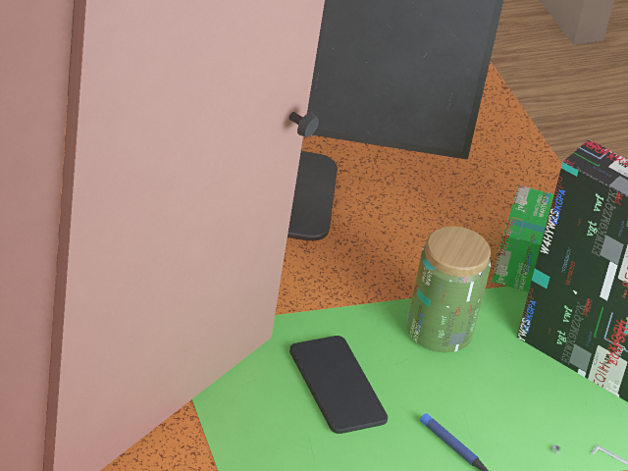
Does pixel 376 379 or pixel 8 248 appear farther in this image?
pixel 376 379

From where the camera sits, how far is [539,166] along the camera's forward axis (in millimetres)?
2925

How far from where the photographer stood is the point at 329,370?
8.421ft

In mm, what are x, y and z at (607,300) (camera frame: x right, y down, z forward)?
(344, 76, 2541)

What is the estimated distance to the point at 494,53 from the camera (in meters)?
4.292

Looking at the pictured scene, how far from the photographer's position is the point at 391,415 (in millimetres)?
2535

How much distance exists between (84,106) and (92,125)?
1.26 inches

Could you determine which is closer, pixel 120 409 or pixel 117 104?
pixel 117 104

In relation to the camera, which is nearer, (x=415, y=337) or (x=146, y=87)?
(x=146, y=87)

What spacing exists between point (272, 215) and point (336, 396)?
24.3 centimetres

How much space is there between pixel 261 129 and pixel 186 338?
26.6cm

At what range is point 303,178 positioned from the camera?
2.828 m

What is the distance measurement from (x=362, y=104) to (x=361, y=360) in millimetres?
329

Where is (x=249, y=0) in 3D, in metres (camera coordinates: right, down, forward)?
(-0.064, -0.233, 2.152)

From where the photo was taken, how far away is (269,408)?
8.263 ft

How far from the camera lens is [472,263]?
8.339ft

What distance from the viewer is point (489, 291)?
272.0 cm
